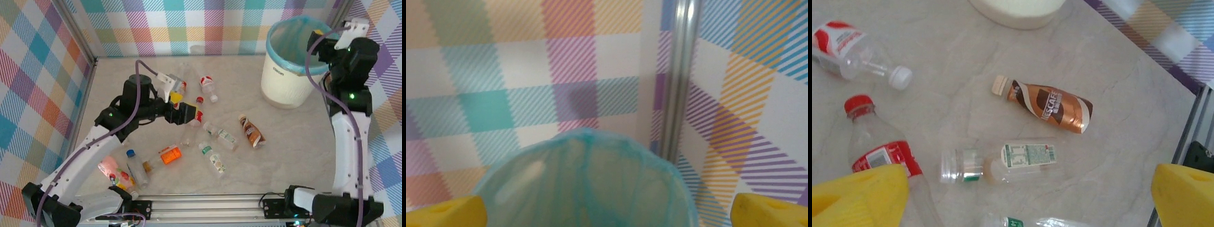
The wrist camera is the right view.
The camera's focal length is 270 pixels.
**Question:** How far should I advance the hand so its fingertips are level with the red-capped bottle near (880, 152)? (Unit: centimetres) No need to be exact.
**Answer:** Around 16 centimetres to go.

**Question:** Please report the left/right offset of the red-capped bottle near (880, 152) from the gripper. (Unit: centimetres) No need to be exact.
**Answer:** Maybe 16 centimetres to the left.

